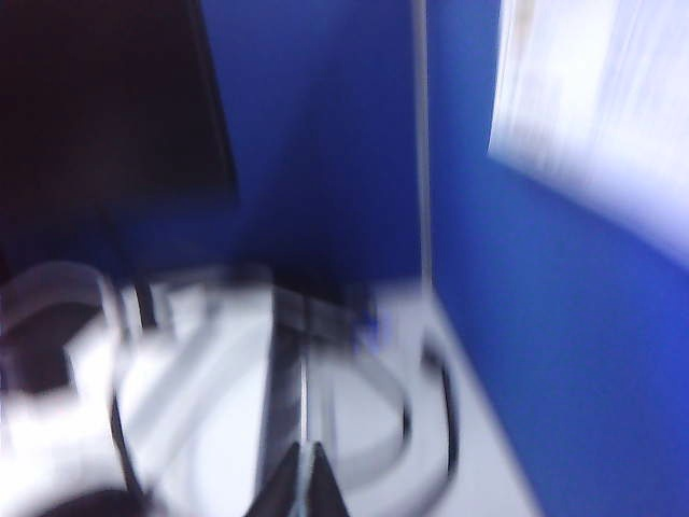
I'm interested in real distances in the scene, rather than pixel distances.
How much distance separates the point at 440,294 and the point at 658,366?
0.385 meters

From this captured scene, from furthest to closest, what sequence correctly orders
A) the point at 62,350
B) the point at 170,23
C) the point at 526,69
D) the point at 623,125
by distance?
the point at 62,350, the point at 170,23, the point at 526,69, the point at 623,125

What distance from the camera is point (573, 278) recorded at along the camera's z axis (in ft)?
0.846

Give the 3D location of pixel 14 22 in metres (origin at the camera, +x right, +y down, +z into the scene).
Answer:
(-0.239, -0.167, 0.346)

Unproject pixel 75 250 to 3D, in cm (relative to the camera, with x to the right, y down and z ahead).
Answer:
(-31.9, -0.8, 57.1)

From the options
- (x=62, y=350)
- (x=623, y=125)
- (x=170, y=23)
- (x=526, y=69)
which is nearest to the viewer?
(x=623, y=125)

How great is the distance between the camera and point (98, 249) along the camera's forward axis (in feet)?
1.887

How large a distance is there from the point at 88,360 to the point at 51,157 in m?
0.177

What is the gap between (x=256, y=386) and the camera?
438 mm

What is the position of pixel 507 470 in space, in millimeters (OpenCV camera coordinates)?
(127, 173, 399)

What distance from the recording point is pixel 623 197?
199mm

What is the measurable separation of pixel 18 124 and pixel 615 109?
42.4 cm

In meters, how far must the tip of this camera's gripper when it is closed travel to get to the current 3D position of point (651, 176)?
0.157

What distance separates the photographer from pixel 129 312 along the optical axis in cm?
51.9

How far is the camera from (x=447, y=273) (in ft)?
1.764

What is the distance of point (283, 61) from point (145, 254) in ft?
0.899

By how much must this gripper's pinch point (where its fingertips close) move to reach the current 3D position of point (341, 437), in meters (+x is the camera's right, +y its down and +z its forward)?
(0.001, 0.128, 0.353)

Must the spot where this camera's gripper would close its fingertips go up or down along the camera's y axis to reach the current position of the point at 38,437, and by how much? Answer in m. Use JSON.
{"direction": "down", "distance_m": 0.096}

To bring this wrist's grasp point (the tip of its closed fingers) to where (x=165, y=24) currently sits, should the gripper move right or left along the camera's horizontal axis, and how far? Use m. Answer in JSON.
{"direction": "left", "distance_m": 0.125}

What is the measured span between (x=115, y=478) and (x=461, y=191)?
35.2cm

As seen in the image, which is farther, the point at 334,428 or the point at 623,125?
the point at 334,428

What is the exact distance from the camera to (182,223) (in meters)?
0.567

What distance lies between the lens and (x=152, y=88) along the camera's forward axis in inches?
14.72

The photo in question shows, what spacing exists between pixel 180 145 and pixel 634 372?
0.344 metres

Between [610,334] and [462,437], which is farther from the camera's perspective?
[462,437]

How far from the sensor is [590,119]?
0.212 meters

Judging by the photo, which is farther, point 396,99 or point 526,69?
point 396,99
